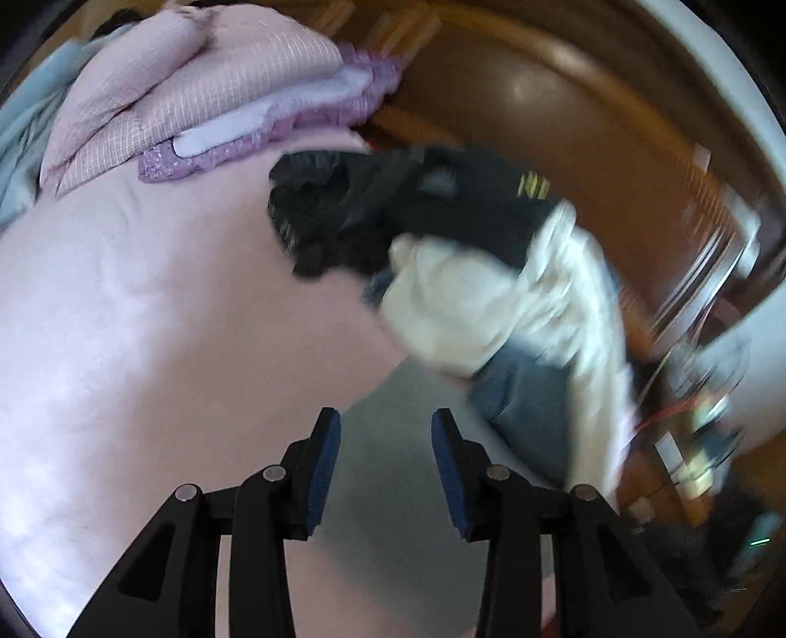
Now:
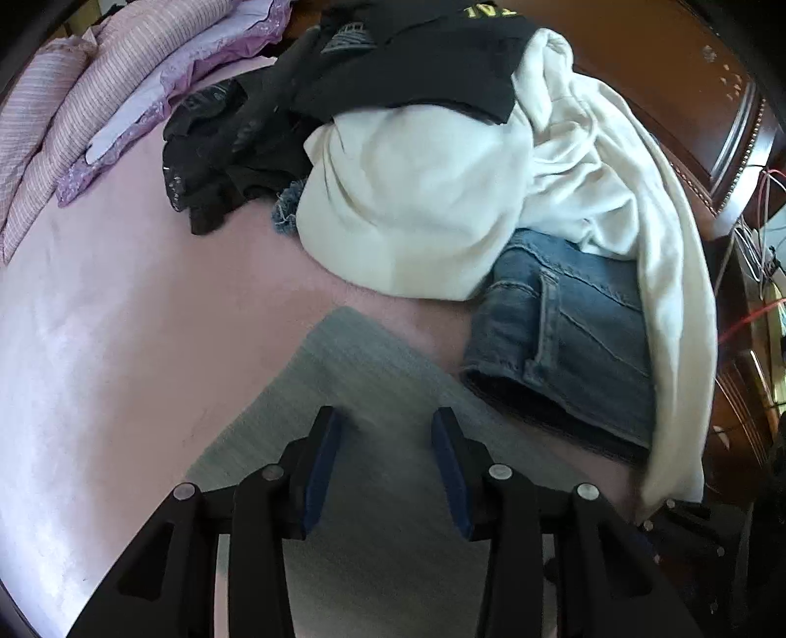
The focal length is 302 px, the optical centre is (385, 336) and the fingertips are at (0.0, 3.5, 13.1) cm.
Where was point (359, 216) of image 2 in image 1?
[422, 309]
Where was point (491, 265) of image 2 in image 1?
[486, 360]
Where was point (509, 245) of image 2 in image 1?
[498, 354]
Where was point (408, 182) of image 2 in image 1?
[456, 300]
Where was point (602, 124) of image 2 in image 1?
[573, 284]
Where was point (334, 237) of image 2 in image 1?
[403, 318]
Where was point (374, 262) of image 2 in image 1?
[423, 340]
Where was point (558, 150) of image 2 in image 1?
[541, 298]
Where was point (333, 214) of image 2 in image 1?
[406, 303]
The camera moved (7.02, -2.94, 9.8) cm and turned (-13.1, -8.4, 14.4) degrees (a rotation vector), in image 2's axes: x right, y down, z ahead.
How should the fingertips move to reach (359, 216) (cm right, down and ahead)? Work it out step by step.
Same point in image 1: (422, 309)
Lens distortion: small
Corrected for the turn = (422, 309) rotated by (13.1, 8.4, -14.4) degrees = (453, 220)
Shift in x = 453 - 359 = 94 px
Pixels from centre = 453 - 385 = 68 px
Depth = (focal length * move right - pixels from centre * move ahead) / shift = (302 * 7.02 - 68 * 9.8) / 94 = (2120.04 - 666.4) / 94 = 1453.64 / 94 = 15.5 cm
Right of the camera ≈ -1.4 cm
Down from the camera ≈ -6.5 cm
Offset = (right, down, depth) - fingertips = (-1.4, -6.5, 15.5) - (0.0, 3.5, 13.1) = (-1.4, -10.0, 2.4) cm
Is that point where the fingertips would close? no
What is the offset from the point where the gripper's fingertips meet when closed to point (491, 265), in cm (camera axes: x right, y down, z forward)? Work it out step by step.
Same point in image 1: (486, 360)
Lens distortion: too large to triangulate
Depth ≈ 13.4 cm
Right of the camera ≈ 5.0 cm
Down from the camera ≈ -3.3 cm
Offset = (right, down, depth) - fingertips = (5.0, -3.3, 13.4) - (0.0, 3.5, 13.1) = (5.0, -6.8, 0.3) cm
Is that point where the fingertips would close? no
